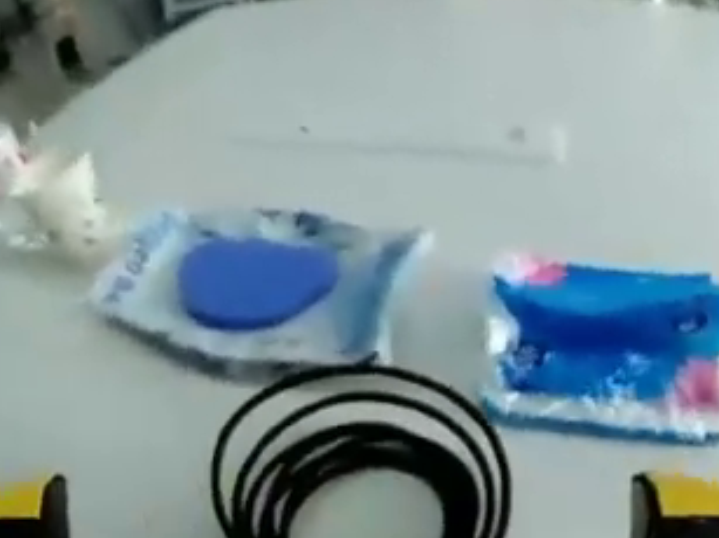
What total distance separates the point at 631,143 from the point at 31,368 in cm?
49.4

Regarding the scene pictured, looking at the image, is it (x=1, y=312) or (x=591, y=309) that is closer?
(x=591, y=309)

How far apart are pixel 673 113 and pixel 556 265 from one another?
0.269 metres

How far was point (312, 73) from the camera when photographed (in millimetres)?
562

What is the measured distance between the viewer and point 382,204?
0.351 meters

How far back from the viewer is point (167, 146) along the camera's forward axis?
19.25 inches

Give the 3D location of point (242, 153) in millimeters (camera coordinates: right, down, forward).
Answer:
(-108, -107, 442)

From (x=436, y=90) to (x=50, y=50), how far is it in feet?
15.728

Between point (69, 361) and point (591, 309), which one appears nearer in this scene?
point (591, 309)

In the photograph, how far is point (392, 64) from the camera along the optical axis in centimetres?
54.9

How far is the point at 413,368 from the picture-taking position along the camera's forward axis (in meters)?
0.249

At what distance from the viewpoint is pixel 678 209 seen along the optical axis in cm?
30.0

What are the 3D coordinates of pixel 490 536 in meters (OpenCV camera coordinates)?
(0.055, 0.111, 0.179)

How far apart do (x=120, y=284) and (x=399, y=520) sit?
240 mm

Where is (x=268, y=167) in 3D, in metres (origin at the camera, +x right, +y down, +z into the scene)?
(-0.078, -0.088, 0.416)

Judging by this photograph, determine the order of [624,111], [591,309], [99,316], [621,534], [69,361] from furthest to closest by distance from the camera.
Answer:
[624,111], [99,316], [69,361], [591,309], [621,534]

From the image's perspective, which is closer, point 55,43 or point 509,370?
point 509,370

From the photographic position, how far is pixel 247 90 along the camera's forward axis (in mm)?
564

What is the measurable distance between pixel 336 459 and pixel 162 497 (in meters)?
0.090

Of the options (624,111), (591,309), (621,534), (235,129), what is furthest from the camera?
(235,129)

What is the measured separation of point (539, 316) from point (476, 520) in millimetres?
98

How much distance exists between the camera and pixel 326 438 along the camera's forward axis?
216 mm

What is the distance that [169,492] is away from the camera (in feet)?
0.702
